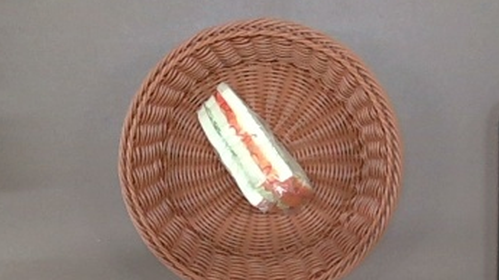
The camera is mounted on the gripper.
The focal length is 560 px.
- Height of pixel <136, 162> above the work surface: 45 mm
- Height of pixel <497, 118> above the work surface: 0 mm
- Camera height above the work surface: 636 mm
